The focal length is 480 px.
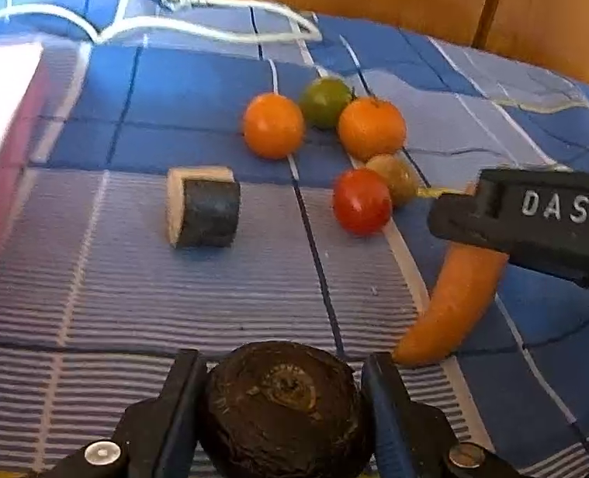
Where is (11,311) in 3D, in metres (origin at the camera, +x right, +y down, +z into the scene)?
(-0.098, 0.025, 0.143)

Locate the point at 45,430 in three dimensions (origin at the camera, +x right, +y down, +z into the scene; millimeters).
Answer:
(-71, 55, 115)

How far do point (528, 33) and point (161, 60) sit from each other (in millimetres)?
508

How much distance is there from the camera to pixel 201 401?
0.10m

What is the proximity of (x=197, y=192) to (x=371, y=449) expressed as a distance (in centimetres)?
11.0

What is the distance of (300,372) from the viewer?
0.10 m

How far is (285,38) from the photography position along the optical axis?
392mm

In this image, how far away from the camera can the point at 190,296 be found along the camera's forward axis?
0.17m

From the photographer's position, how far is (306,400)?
0.10 meters

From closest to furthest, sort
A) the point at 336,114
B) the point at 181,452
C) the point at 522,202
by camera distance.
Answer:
the point at 181,452
the point at 522,202
the point at 336,114

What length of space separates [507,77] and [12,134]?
48.4 cm

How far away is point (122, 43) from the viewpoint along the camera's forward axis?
300 millimetres

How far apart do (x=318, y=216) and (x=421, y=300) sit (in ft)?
0.21

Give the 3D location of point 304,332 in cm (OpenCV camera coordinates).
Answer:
(0.4, 3.3, 16.5)

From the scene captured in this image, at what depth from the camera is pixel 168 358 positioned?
5.72 inches

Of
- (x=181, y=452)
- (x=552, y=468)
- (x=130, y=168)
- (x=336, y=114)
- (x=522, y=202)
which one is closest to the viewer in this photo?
(x=181, y=452)

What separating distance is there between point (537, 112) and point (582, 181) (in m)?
0.38

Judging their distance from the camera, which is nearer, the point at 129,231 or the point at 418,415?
the point at 418,415

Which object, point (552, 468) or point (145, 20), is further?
point (145, 20)

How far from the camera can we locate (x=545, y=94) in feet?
1.50

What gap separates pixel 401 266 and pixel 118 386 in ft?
0.42

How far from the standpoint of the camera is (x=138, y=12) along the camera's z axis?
387 millimetres

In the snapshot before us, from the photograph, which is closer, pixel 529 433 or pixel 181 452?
pixel 181 452
